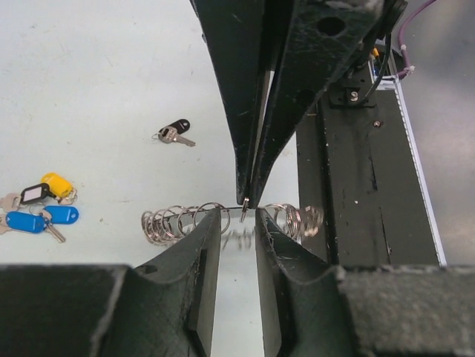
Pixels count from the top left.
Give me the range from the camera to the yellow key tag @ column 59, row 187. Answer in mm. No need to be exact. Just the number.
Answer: 369
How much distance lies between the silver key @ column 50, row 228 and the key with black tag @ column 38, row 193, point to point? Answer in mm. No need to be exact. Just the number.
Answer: 50
